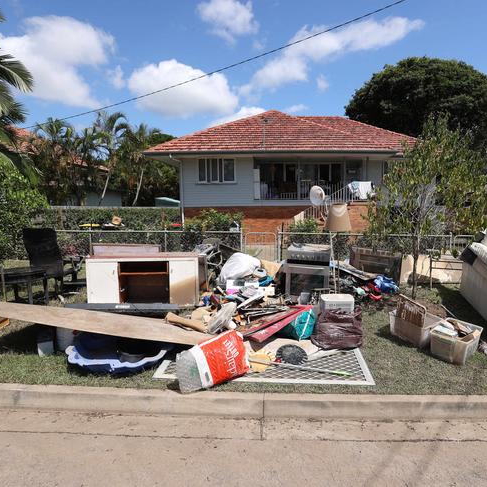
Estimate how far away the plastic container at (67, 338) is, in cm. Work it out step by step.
Edges: (64, 328), (64, 352)
Actual size ≈ 28.7 cm
Size in pixels = 352 − 328 = 24 px
Focal length ≈ 370 px
Depth = focal length × actual size / size in pixels = 370 × 28.7 / 24 = 442.5 cm
